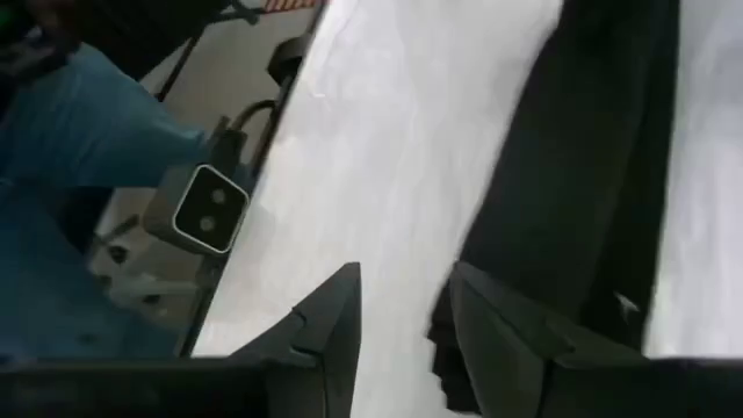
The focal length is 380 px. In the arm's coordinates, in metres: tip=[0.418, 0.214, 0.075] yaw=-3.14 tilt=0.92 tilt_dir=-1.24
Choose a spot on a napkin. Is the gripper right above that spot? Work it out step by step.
Napkin: pixel (581, 174)
Spot straight below the gripper: (464, 327)
Error right in the picture ≈ 0.065 m
Error up in the picture ≈ 0.066 m
Picture right, in the arm's axes = (cos(yaw), sin(yaw)) = (cos(-3.14), sin(-3.14)) = (-1.000, -0.002)
Picture up, in the arm's axes = (-sin(yaw), cos(yaw)) = (0.002, -1.000)
Move = error right · picture right + error up · picture up = 0.065 · (-1.000, -0.002) + 0.066 · (0.002, -1.000) = (-0.065, -0.066) m
Goal = tip + move = (0.418, 0.214) + (-0.065, -0.066) = (0.353, 0.148) m
Distance to move = √((-0.065)² + (-0.066)²) = 0.093 m
Lined up (within 0.02 m)? 0.093 ≥ 0.02, so no
